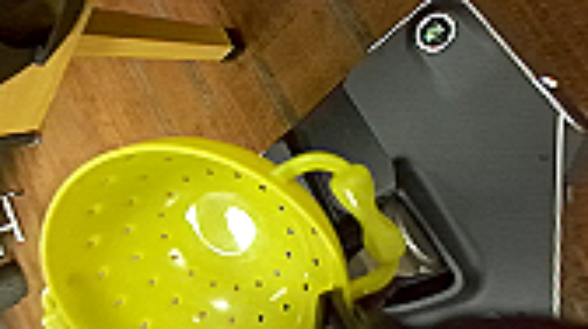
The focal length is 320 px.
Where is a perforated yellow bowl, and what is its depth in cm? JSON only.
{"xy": [183, 250], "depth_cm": 15.9}
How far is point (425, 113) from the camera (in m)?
0.50
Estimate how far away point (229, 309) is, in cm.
15.5
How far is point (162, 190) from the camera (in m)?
0.15
